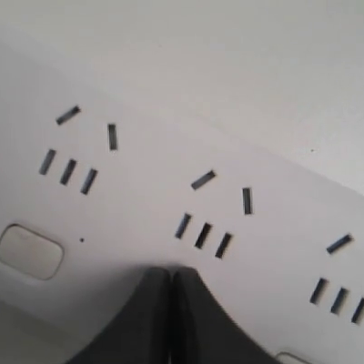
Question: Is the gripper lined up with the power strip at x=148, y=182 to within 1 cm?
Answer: No

